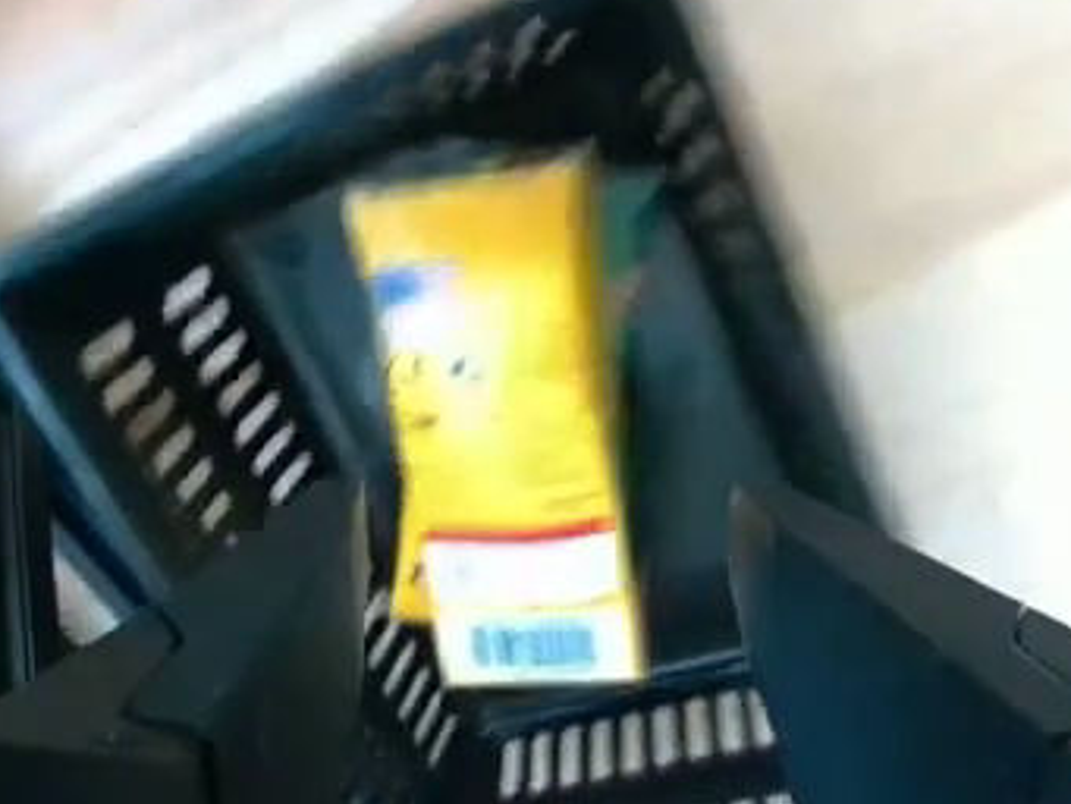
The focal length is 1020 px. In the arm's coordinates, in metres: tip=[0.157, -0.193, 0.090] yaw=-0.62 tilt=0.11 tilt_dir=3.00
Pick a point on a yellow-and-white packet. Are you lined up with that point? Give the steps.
Yellow-and-white packet: pixel (497, 406)
Where the gripper would land: (544, 339)
Error right in the picture ≈ -0.007 m
Error up in the picture ≈ -0.013 m
Picture right, in the arm's axes = (cos(yaw), sin(yaw)) = (cos(-0.62), sin(-0.62)) = (0.814, -0.581)
Picture up, in the arm's axes = (-sin(yaw), cos(yaw)) = (0.581, 0.814)
Move = error right * picture right + error up * picture up = -0.007 * (0.814, -0.581) + (-0.013) * (0.581, 0.814) = (-0.013, -0.007) m
Goal = tip + move = (0.157, -0.193) + (-0.013, -0.007) = (0.144, -0.200) m
Length of the move = sqrt((-0.013)^2 + (-0.007)^2) = 0.015 m
Lined up (within 0.02 m)? 0.015 < 0.02, so yes
